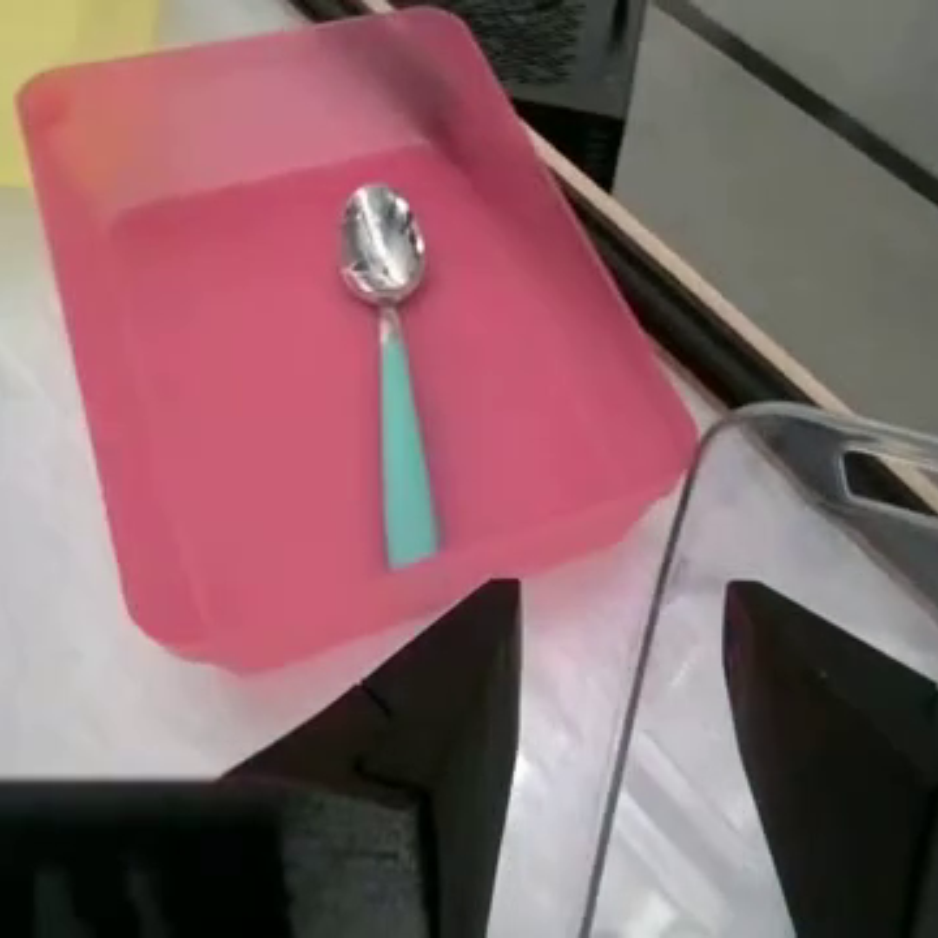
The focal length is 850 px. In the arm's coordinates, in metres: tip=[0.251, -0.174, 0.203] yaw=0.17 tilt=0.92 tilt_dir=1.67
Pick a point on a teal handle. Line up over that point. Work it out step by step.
Teal handle: pixel (410, 517)
Where the gripper would land: (521, 850)
Error right in the image ≈ -0.046 m
Error up in the image ≈ 0.114 m
Image right, in the arm's axes = (cos(yaw), sin(yaw)) = (cos(0.17), sin(0.17)) = (0.986, 0.169)
Image up, in the arm's axes = (-sin(yaw), cos(yaw)) = (-0.169, 0.986)
Move = error right × image right + error up × image up = -0.046 × (0.986, 0.169) + 0.114 × (-0.169, 0.986) = (-0.065, 0.105) m
New position = tip + move = (0.251, -0.174) + (-0.065, 0.105) = (0.186, -0.069) m
Distance to move = √((-0.065)² + 0.105²) = 0.123 m
Lined up before moving (within 0.02 m)? 0.123 ≥ 0.02, so no
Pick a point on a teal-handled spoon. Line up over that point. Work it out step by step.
Teal-handled spoon: pixel (381, 225)
Where the gripper would land: (521, 850)
Error right in the image ≈ -0.072 m
Error up in the image ≈ 0.261 m
Image right, in the arm's axes = (cos(yaw), sin(yaw)) = (cos(0.17), sin(0.17)) = (0.986, 0.169)
Image up, in the arm's axes = (-sin(yaw), cos(yaw)) = (-0.169, 0.986)
Move = error right × image right + error up × image up = -0.072 × (0.986, 0.169) + 0.261 × (-0.169, 0.986) = (-0.115, 0.245) m
New position = tip + move = (0.251, -0.174) + (-0.115, 0.245) = (0.136, 0.071) m
Distance to move = √((-0.115)² + 0.245²) = 0.271 m
Lined up before moving (within 0.02 m)? 0.271 ≥ 0.02, so no
